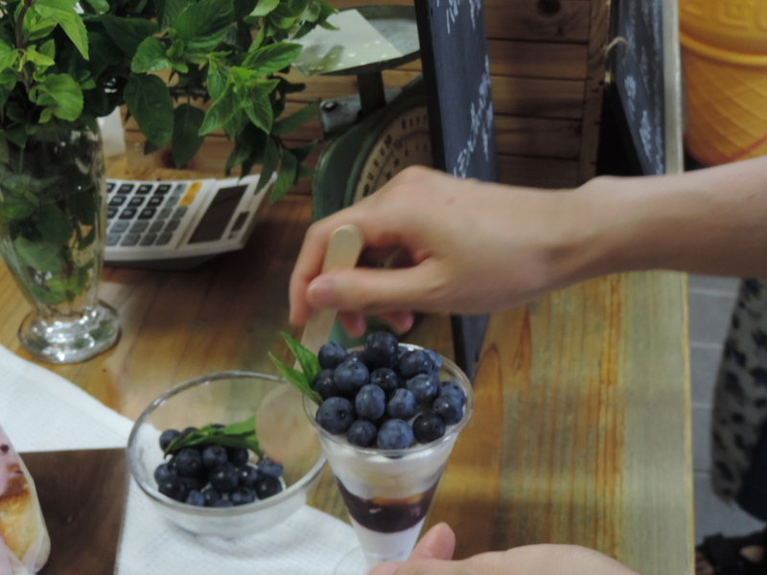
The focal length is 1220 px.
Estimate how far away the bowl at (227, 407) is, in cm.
70.7
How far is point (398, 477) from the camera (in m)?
0.562
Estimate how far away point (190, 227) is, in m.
0.915
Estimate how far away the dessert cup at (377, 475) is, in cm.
60.1
